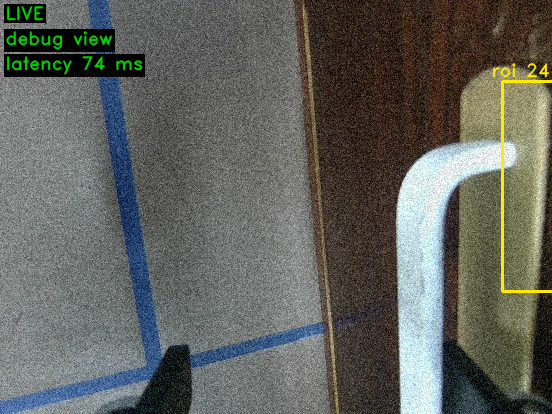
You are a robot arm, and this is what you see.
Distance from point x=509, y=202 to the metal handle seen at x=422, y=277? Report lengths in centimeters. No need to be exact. 3
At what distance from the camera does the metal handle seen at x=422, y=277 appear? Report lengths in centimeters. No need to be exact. 12
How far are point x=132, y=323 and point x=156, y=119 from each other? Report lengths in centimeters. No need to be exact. 13
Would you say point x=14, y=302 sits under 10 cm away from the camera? No
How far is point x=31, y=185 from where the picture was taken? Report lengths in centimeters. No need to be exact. 22
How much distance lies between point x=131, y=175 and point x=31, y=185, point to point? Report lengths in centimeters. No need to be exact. 5
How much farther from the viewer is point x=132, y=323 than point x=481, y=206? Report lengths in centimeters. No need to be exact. 12
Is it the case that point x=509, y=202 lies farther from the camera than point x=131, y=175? No
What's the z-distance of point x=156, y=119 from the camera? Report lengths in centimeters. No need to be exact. 23
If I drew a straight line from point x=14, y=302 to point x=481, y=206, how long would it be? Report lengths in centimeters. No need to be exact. 24
